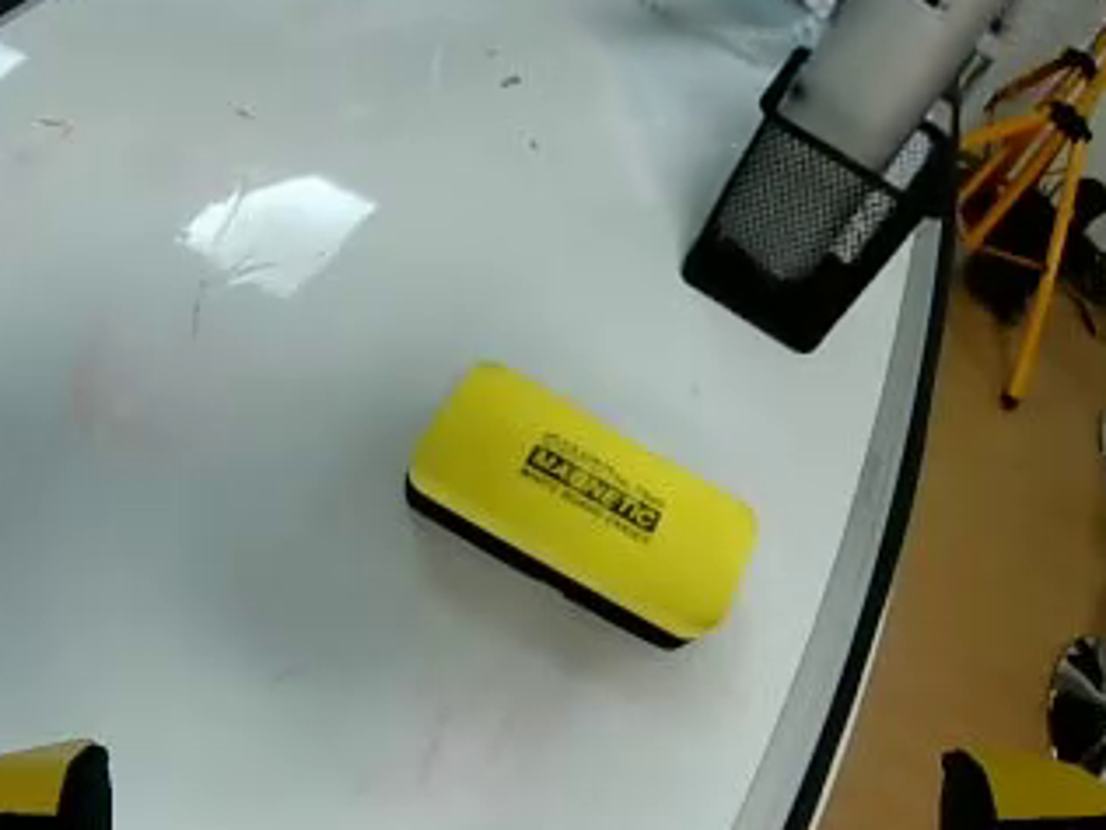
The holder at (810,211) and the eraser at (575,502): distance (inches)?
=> ~5.8 in
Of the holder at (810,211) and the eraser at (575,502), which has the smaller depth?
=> the eraser
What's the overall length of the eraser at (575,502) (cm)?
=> ~10.9 cm
